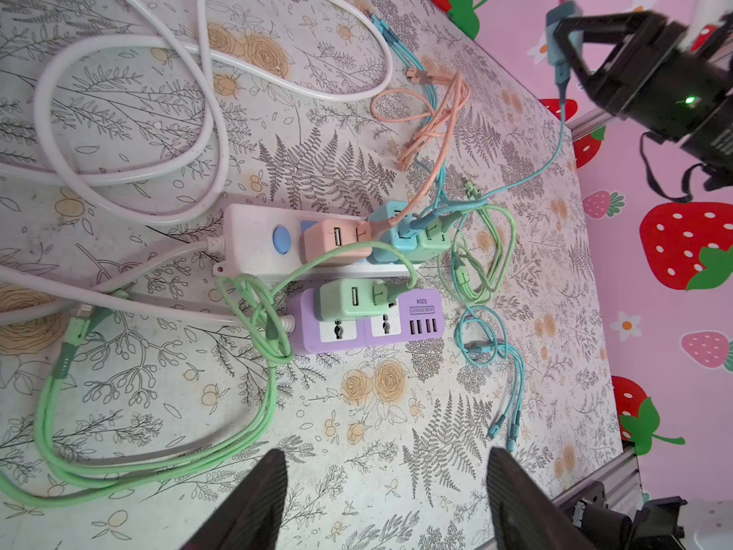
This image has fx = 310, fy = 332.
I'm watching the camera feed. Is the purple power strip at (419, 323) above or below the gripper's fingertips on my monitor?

above

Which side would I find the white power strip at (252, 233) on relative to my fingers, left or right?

left

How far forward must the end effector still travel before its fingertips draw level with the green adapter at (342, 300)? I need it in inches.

4.9 inches

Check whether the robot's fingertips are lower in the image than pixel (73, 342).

yes

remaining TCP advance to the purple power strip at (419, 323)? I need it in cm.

20.2 centimeters

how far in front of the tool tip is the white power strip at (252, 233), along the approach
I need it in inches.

6.3 inches

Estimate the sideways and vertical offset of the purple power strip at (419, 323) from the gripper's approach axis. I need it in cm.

right 3.4 centimeters and down 8.2 centimeters

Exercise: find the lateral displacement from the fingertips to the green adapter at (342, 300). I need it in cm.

left 2.9 centimeters

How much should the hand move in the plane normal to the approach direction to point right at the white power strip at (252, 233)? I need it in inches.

left 3.8 inches and up 0.8 inches

